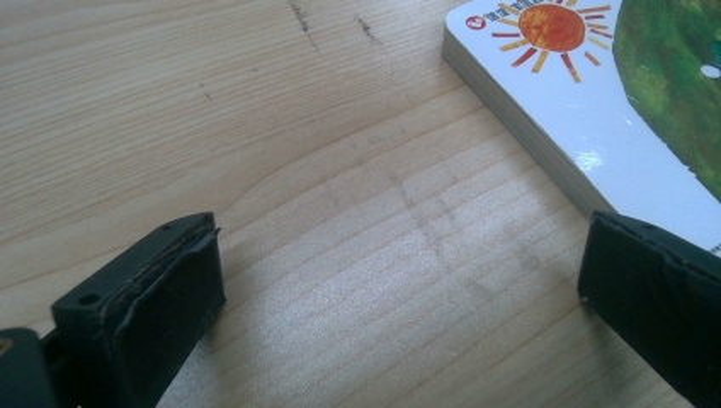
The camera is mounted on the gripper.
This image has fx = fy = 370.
1. What's the distance to the orange sun seen at [551, 28] from the camera position?
~12.2 cm.
2. Estimate the real-world distance between the spot at [538, 340] and the spot at [446, 181].
~4.9 cm.
3. Range to the spot at [630, 237]?
~7.1 cm.
4. The spot at [538, 340] — depth?
~9.1 cm.
5. For this image, determine the depth of the spot at [502, 317].
~9.4 cm.
6. Would the spot at [482, 162] be more than 8.4 cm from the camera in this shot? Answer yes or no.
Yes.
7. Work out how far the spot at [315, 130] is from the camera's viewpoint.
~12.0 cm.
